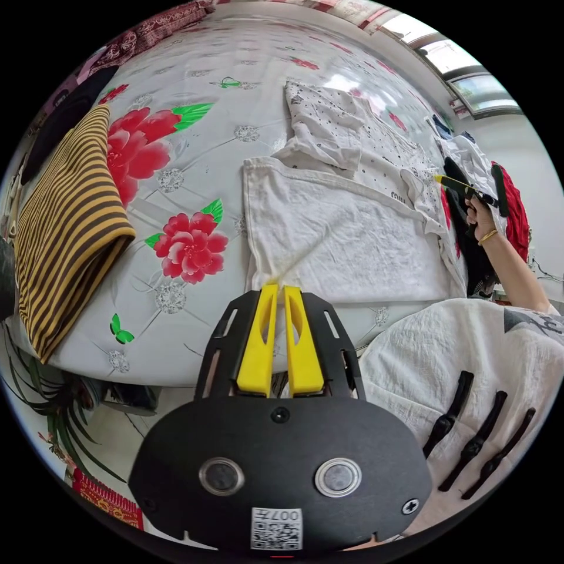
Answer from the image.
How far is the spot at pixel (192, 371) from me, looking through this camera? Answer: ~6 inches
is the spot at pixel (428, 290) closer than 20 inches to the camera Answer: yes
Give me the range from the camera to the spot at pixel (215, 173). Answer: ~6 inches
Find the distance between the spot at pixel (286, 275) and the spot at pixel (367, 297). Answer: ~5 inches
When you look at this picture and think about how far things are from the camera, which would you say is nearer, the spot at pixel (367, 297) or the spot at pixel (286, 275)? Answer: the spot at pixel (286, 275)
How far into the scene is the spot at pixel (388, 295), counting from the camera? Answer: ~8 inches
